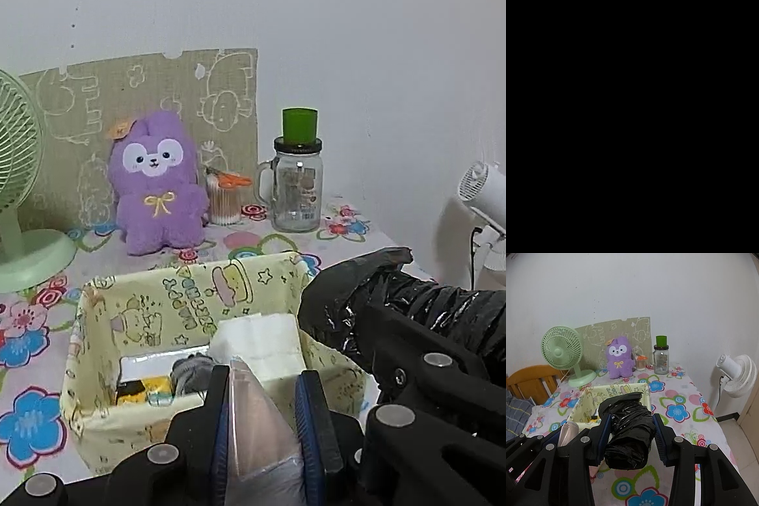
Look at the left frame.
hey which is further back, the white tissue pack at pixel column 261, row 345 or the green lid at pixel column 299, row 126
The green lid.

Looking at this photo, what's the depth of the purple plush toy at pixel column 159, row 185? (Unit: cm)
54.4 cm.

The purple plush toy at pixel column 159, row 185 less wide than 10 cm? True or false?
False.

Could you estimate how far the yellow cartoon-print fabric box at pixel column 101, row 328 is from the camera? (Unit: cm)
32.3 cm.

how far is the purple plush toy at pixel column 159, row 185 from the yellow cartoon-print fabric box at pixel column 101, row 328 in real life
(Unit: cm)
28.0 cm.

